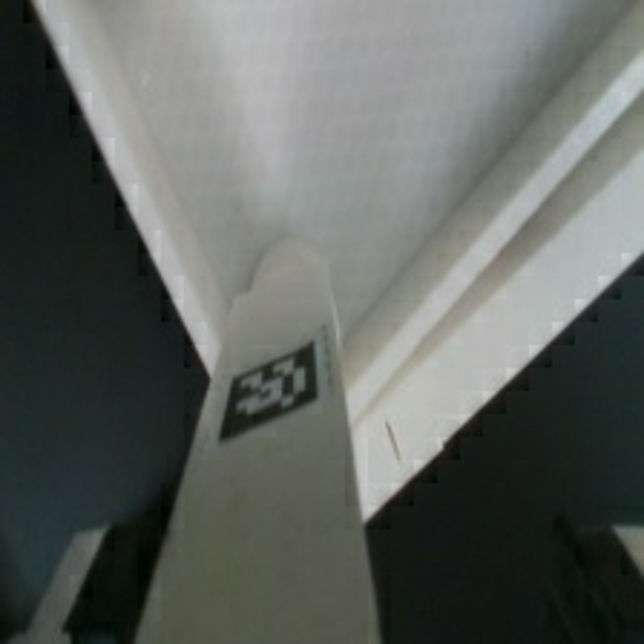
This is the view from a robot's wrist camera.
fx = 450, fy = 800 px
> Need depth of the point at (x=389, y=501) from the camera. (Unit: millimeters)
205
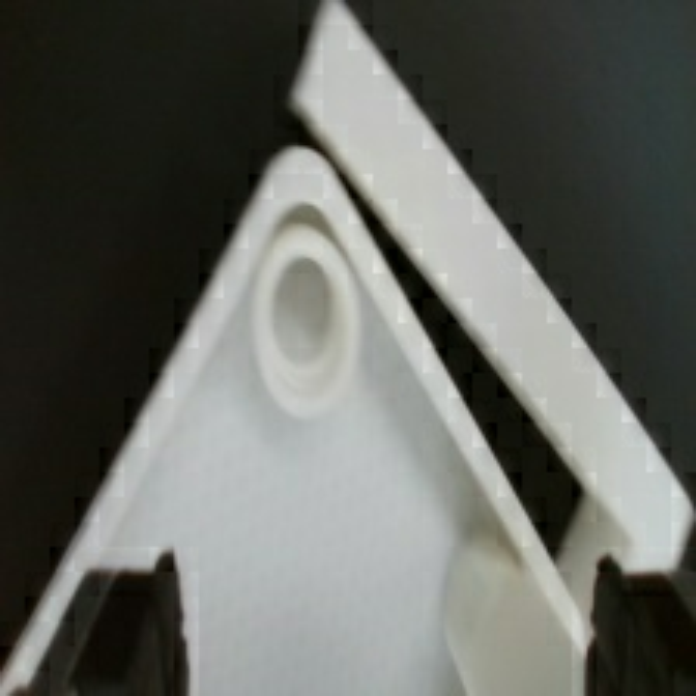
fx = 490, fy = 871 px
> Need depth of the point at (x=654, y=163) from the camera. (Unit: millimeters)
208
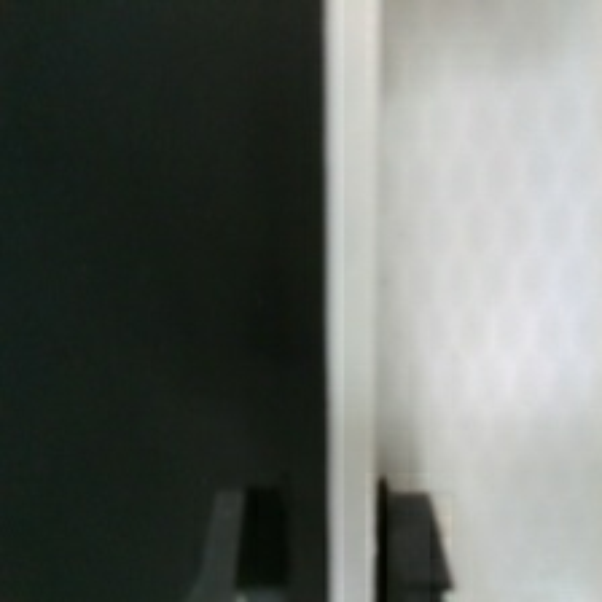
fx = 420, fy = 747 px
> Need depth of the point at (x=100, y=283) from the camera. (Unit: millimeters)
98
